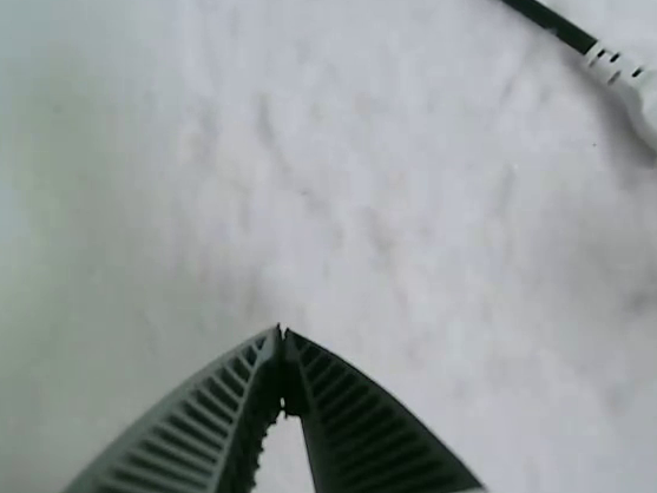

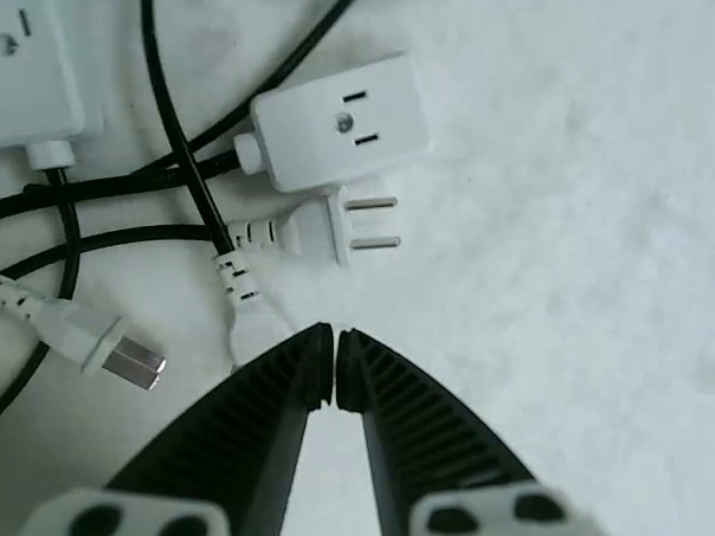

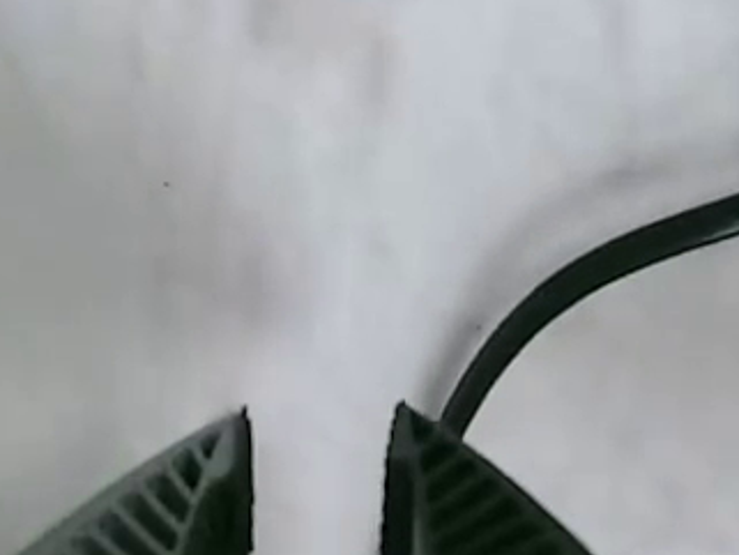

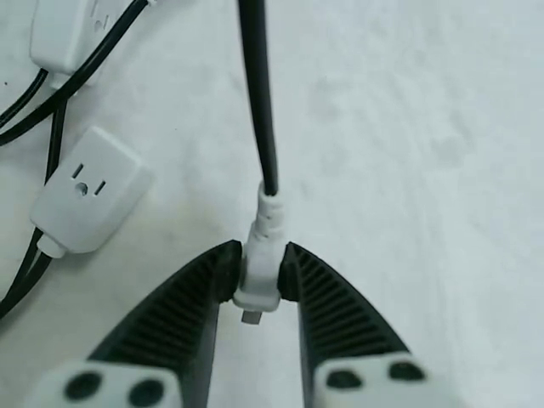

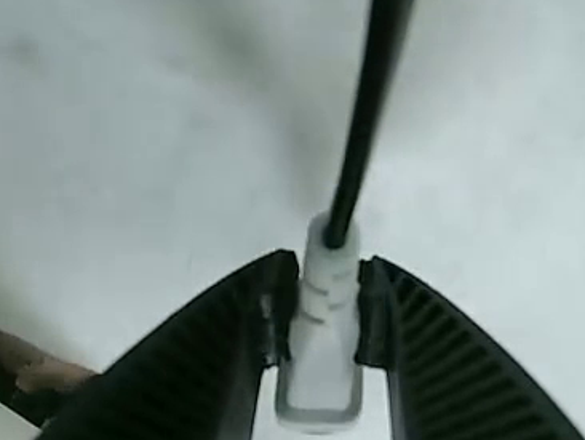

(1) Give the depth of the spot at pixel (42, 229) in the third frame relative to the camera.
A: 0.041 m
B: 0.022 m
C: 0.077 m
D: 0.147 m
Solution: D
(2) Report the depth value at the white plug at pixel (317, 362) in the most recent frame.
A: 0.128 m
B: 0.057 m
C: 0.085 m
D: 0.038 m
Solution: A
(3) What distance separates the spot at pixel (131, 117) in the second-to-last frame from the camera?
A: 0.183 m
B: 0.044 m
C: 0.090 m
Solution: A
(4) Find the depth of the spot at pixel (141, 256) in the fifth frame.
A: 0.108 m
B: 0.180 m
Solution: B
